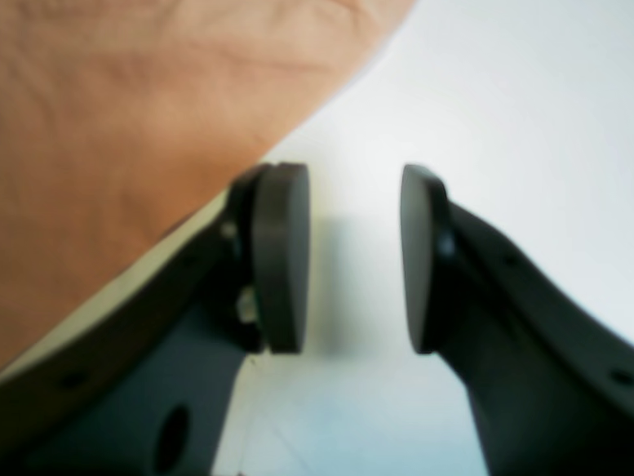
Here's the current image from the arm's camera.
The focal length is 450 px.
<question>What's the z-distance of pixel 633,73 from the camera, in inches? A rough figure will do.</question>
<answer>It's 5 inches away.</answer>
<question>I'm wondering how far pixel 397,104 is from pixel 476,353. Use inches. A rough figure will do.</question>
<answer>About 4 inches apart.</answer>
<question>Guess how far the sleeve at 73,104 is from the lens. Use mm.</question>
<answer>About 176 millimetres.</answer>
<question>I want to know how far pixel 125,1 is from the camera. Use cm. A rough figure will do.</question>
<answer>I'd estimate 17 centimetres.</answer>
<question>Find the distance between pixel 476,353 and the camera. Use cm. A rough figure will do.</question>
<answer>That's 8 centimetres.</answer>
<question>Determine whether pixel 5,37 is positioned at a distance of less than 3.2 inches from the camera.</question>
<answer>no</answer>
